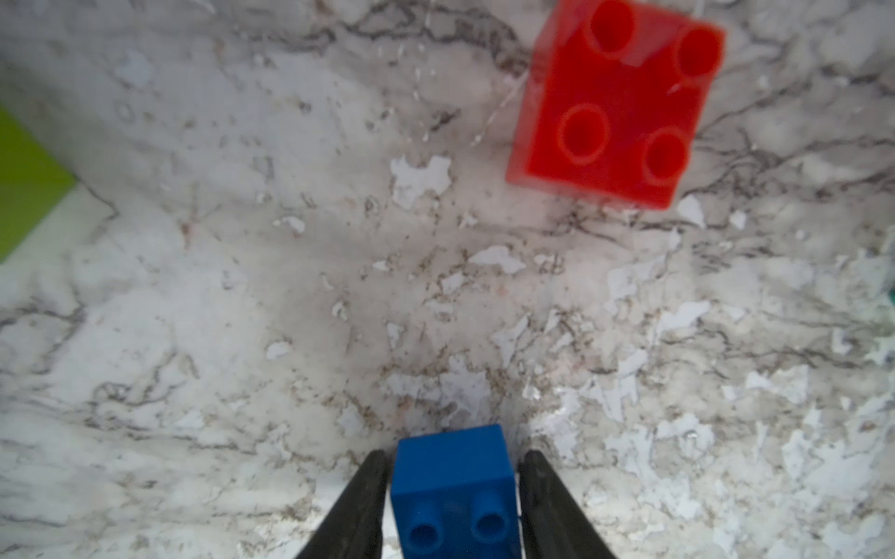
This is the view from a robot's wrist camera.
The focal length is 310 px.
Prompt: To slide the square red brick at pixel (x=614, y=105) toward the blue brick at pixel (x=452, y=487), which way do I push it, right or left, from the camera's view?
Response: left

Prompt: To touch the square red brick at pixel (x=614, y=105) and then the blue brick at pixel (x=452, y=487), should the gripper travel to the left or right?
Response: left

